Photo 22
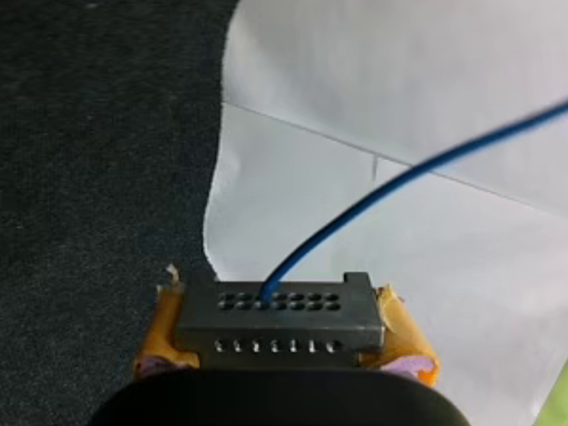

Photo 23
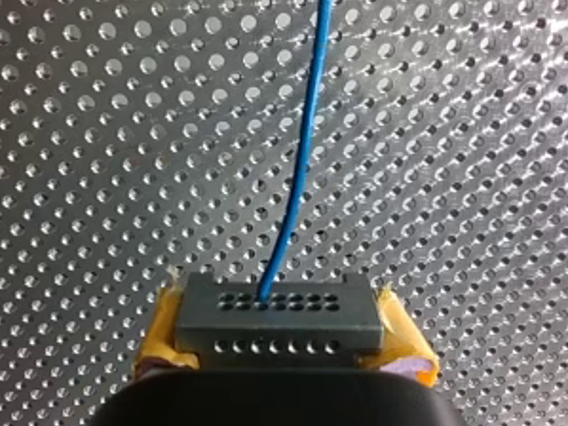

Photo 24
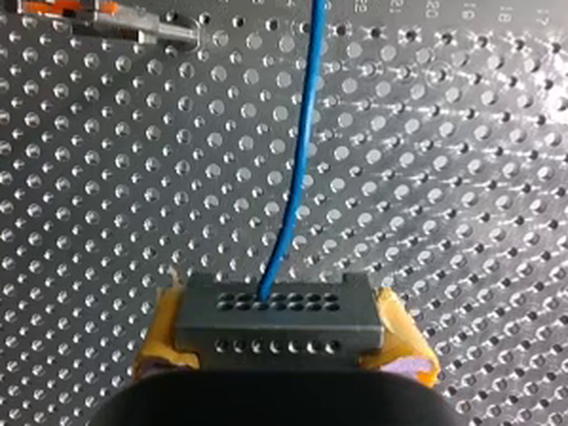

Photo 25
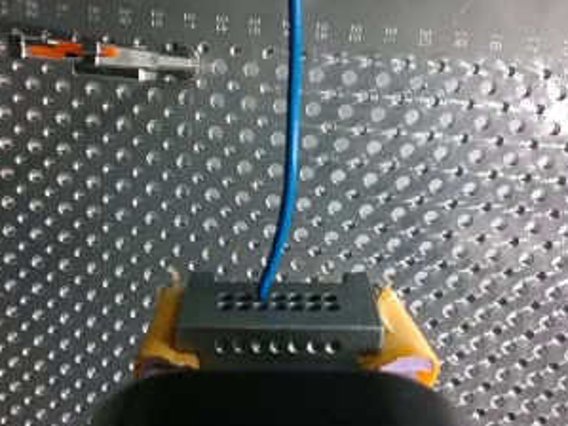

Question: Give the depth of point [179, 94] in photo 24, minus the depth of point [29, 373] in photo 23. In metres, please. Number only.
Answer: -0.074

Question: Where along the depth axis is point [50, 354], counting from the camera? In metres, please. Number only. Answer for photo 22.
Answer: 0.458

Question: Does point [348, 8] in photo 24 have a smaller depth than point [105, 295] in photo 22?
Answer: yes

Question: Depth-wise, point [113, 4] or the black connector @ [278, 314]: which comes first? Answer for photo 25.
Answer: black connector @ [278, 314]

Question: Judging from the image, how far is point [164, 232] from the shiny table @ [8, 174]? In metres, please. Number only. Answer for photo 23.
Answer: 0.103

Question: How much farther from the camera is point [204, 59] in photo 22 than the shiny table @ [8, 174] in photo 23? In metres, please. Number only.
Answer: 0.123

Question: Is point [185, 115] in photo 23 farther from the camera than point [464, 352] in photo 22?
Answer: no

